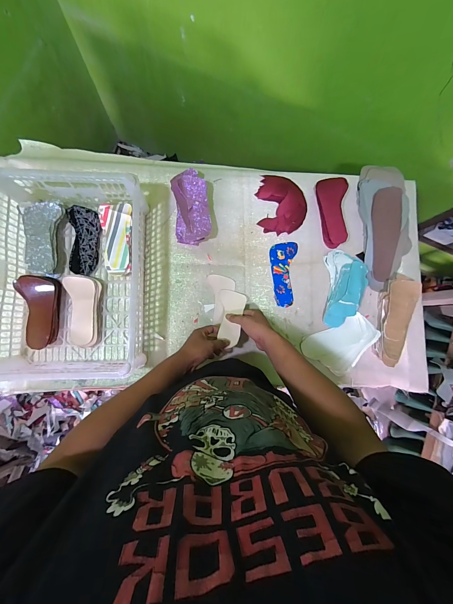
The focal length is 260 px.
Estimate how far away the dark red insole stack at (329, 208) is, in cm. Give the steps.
Opposite edges: (331, 177), (331, 249)
True size ≈ 20.0 cm
Apparent size = 249 − 177 = 72 px
Distance from the camera = focal length × true size / apparent size = 260 × 20.0 / 72 = 72.2 cm
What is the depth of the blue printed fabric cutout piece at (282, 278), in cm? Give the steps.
Opposite edges: (284, 242), (278, 306)
True size ≈ 17.9 cm
Apparent size = √((284 − 278)² + (306 − 242)²) = 64 px
Distance from the camera = focal length × true size / apparent size = 260 × 17.9 / 64 = 72.7 cm
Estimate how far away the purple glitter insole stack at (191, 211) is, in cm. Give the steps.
Opposite edges: (188, 168), (195, 245)
True size ≈ 20.6 cm
Apparent size = √((195 − 188)² + (245 − 168)²) = 77 px
Distance from the camera = focal length × true size / apparent size = 260 × 20.6 / 77 = 69.6 cm
